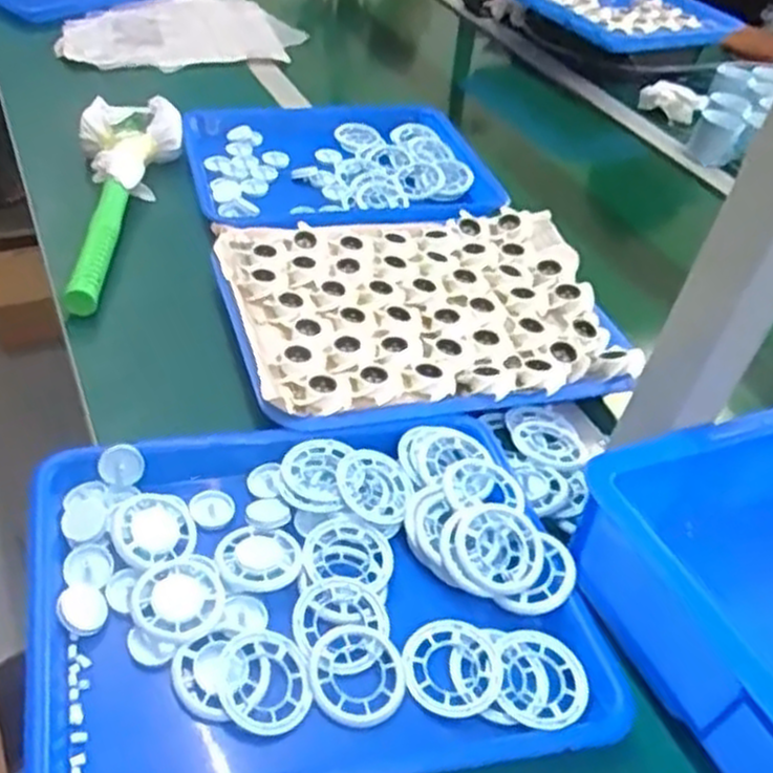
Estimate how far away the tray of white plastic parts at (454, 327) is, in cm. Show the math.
Edges: (235, 325), (595, 300)
Physical span ~ 31.9 cm
Span in pixels = sqrt((595 - 235)**2 + (325 - 300)**2) = 361 px
Focal length ~ 840 px
Depth = focal length * physical span / span in pixels = 840 * 31.9 / 361 = 74.2 cm
